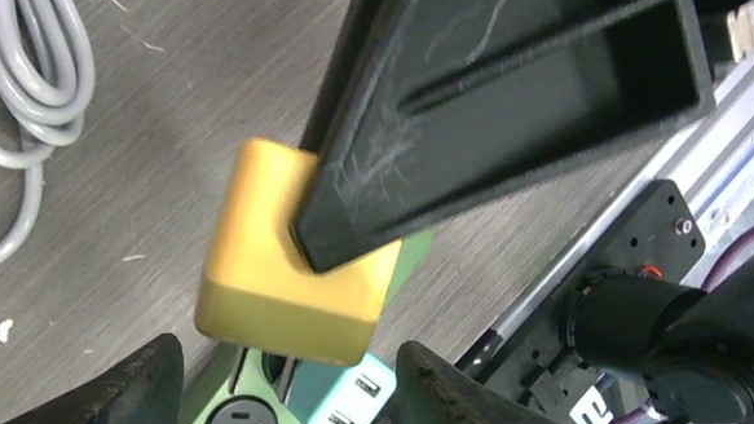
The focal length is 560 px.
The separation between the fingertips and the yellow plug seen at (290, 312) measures 2.9 centimeters.
